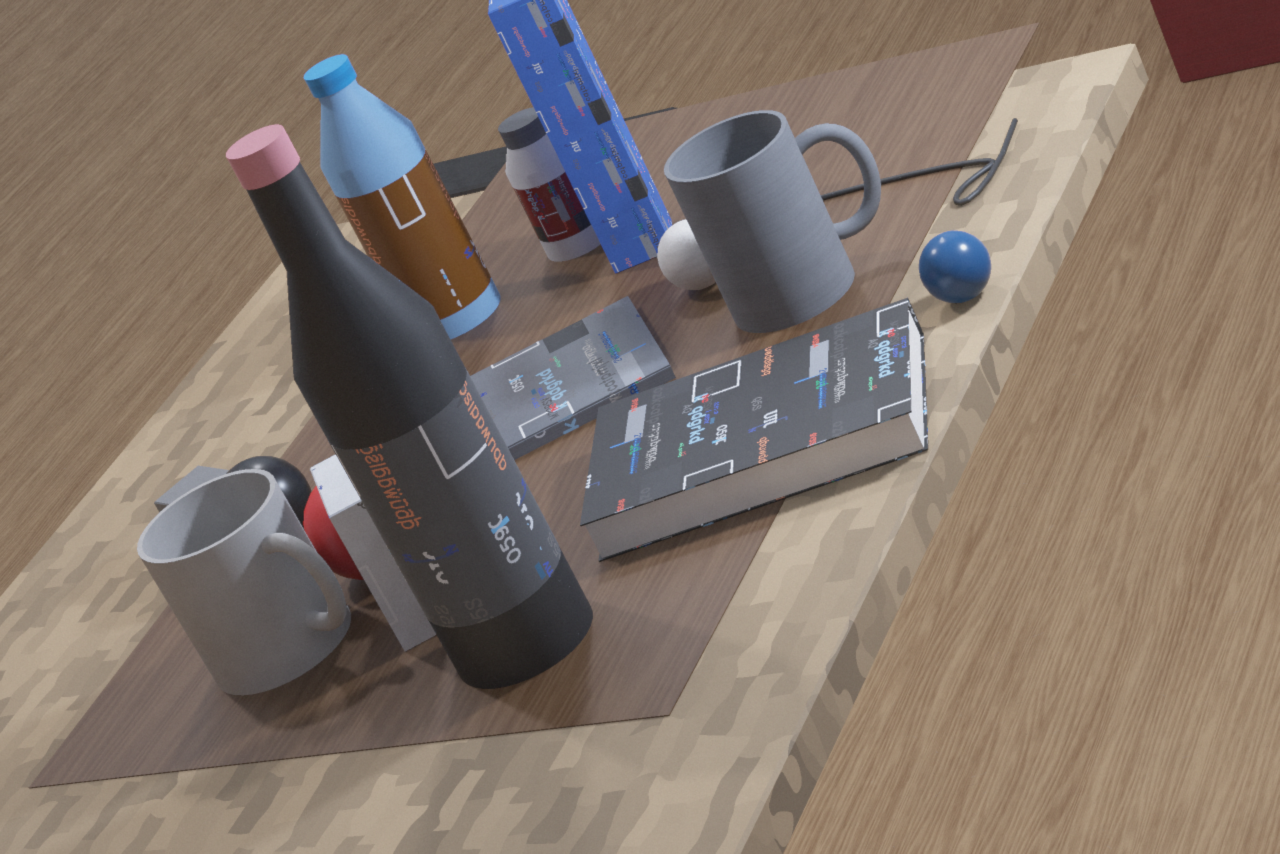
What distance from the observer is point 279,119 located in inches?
212.43

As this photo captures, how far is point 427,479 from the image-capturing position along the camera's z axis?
55.72 inches

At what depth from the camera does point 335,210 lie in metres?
4.861

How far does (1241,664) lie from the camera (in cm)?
277.0

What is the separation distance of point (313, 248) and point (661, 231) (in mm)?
482

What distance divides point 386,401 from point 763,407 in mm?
244

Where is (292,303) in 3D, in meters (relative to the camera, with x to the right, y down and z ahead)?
(-0.166, -0.059, 1.399)

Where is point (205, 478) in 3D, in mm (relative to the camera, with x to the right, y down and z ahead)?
(-259, 31, 1750)

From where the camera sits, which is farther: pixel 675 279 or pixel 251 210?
pixel 251 210

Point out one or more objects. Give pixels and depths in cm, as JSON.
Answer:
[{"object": "ball", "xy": [955, 266], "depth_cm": 159.1}]

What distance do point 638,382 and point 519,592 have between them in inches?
10.32

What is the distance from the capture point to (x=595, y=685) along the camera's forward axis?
4.714ft

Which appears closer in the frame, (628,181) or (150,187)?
(628,181)

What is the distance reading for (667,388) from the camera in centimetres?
162.1

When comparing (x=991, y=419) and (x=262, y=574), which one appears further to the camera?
(x=991, y=419)

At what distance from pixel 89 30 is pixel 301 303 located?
5280 millimetres

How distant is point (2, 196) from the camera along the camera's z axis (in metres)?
5.721

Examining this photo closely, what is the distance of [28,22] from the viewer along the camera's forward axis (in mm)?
6792
